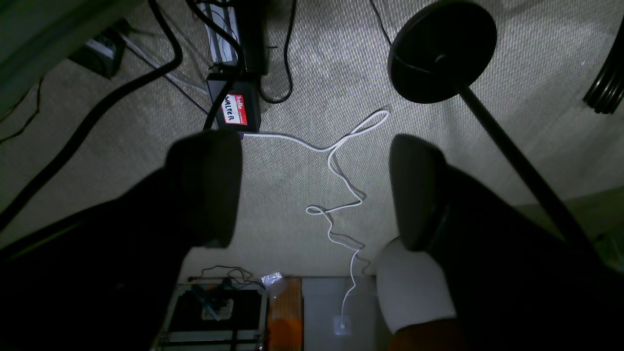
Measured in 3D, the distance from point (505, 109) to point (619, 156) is 52 centimetres.
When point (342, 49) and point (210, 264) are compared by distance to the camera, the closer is point (342, 49).
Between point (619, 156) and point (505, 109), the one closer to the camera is point (505, 109).
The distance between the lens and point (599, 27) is 55 centimetres.
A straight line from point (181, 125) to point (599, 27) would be 100 centimetres long.
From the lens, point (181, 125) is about 72 centimetres away.
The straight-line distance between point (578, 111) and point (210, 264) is 154 centimetres.
